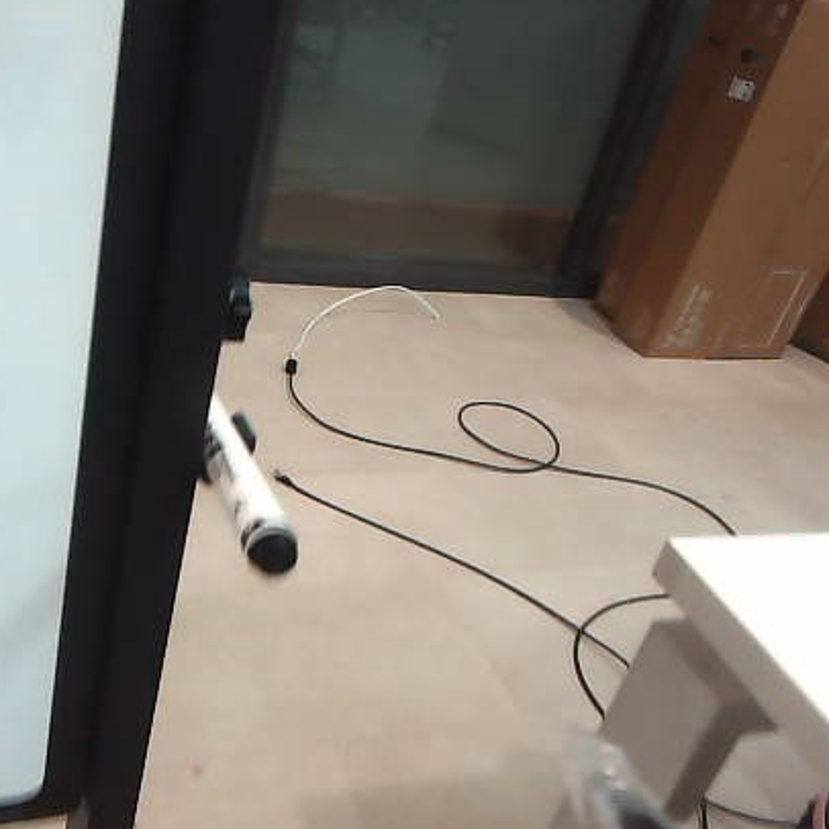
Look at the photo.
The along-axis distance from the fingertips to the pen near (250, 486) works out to 16.6 cm.
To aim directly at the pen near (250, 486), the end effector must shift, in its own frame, down.
